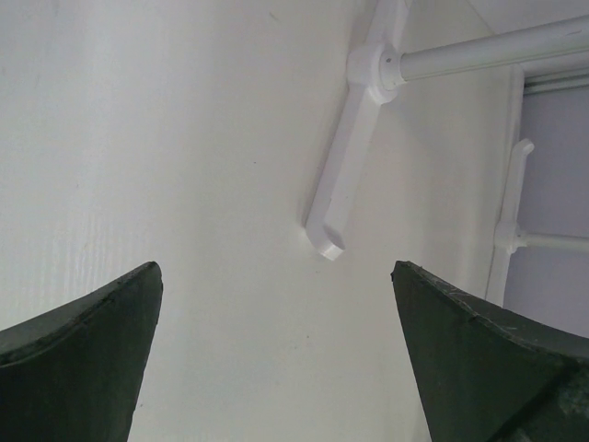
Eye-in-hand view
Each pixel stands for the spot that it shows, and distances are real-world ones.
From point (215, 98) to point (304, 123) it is 8.9 centimeters.
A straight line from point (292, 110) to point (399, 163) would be 17.9 centimeters long.
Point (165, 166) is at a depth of 24.4 centimeters.
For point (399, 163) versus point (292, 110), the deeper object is point (399, 163).
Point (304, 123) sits 33.3 centimeters from the camera.
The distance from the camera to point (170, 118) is 24.5 centimeters.
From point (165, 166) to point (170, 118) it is 3.0 centimeters.
